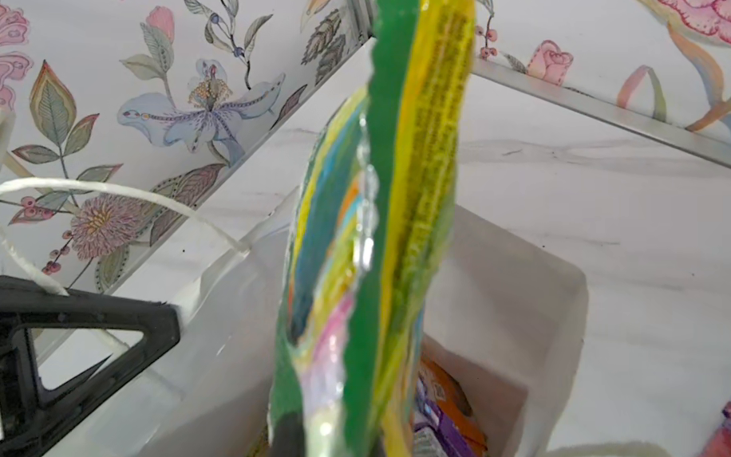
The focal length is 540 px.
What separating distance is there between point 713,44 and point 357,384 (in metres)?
0.572

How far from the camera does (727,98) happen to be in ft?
1.772

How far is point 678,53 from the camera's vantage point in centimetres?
53.7

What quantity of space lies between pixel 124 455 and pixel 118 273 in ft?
1.496

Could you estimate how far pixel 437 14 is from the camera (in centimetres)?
7.3

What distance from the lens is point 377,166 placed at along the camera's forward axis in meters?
0.076

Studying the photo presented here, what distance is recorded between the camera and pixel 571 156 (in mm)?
576

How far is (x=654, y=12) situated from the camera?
52.2cm

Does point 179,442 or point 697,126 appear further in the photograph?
point 697,126

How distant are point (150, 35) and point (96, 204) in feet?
0.633

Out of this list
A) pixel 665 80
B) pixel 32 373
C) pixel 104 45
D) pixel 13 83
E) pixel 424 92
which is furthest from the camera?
pixel 665 80

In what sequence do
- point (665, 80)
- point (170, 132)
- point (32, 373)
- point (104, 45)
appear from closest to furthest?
point (32, 373), point (104, 45), point (665, 80), point (170, 132)

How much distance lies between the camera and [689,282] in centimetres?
48.8

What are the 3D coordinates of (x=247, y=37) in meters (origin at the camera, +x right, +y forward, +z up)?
(-0.152, 0.648, 0.230)

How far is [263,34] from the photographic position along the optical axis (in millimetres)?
665

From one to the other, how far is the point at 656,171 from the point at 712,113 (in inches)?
3.45

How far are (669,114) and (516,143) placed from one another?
16.1cm

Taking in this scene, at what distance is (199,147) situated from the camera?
26.53 inches

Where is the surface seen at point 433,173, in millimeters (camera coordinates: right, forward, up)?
(10, 80, 8)

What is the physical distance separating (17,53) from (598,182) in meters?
0.573

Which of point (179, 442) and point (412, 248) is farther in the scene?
point (179, 442)

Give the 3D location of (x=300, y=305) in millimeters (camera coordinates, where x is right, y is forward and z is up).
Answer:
(-11, 91, -11)

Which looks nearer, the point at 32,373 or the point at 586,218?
the point at 32,373
